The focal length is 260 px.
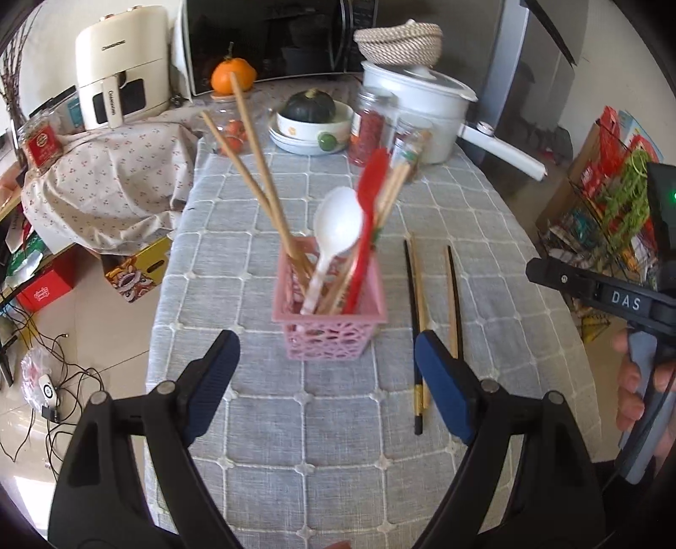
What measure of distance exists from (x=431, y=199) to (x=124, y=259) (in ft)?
2.33

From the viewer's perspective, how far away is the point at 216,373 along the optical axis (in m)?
0.09

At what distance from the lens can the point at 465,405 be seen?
2.52 inches

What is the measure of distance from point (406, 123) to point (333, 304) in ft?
1.00

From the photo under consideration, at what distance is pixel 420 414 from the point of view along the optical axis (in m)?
0.21

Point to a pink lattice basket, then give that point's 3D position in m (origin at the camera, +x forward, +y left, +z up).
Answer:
(330, 325), at (0.179, -0.003, -0.042)

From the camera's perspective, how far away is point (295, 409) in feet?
0.69

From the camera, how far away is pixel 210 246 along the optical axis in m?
0.32

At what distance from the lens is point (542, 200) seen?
1.08 metres

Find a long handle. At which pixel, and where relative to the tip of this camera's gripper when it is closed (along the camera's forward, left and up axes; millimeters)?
[505, 152], offset (260, -358, 261)

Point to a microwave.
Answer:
[270, 38]

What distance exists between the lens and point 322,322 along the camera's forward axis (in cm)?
16.7

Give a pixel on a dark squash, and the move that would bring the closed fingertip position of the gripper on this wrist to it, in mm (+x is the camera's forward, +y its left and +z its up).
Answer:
(309, 107), offset (279, 31, 322)

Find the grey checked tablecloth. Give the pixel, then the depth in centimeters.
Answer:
(295,422), 20.4 centimeters

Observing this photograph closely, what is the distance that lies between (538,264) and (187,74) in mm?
626

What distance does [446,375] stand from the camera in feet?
0.26

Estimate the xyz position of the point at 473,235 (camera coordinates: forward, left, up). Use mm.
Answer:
(368, -236, 49)

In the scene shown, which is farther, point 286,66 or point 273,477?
point 286,66

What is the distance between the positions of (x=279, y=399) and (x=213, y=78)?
1.617ft

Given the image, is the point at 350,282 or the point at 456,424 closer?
the point at 456,424

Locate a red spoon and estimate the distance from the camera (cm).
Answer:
(372, 178), 16.8 cm

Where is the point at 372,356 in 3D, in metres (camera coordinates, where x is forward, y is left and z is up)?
(0.249, -0.047, -0.091)

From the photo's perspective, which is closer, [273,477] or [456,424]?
[456,424]
